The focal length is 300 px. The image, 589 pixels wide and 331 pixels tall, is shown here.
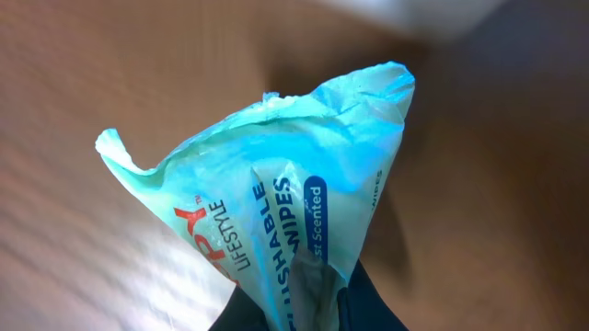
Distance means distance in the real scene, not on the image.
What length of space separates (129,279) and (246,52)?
0.429 feet

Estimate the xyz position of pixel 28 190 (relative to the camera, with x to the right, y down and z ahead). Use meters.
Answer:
(-0.135, 0.014, 0.152)

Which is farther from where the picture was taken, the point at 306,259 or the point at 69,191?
the point at 69,191

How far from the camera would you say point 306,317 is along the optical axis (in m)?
0.07

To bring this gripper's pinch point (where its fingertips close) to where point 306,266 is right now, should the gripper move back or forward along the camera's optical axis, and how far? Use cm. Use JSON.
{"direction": "back", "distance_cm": 2.6}

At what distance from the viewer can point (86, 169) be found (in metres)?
0.15

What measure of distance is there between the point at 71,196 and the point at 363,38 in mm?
170

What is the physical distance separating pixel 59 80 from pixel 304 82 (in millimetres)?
124

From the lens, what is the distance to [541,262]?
0.15m

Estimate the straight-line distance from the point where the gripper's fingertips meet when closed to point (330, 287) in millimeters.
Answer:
31

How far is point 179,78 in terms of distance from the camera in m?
0.15

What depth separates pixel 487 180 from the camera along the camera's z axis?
152 mm

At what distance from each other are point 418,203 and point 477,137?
45 millimetres

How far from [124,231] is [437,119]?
0.17 m

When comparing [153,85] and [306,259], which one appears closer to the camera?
[306,259]

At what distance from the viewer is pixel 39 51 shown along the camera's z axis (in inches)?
5.89

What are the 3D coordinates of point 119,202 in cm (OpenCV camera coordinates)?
(-8.8, 2.0, 15.2)

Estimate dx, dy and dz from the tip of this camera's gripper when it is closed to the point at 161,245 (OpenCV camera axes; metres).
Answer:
(-0.067, 0.007, 0.058)

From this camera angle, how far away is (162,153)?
0.496ft

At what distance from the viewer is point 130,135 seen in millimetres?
151

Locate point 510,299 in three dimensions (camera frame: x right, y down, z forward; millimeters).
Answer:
(114, 70, 154)

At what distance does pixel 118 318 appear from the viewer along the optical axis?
0.15 metres

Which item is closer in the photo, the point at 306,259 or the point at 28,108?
the point at 306,259

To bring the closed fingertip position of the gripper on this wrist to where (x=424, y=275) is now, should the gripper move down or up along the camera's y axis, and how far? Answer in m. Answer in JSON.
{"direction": "down", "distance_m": 0.023}

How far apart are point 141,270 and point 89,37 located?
122 mm
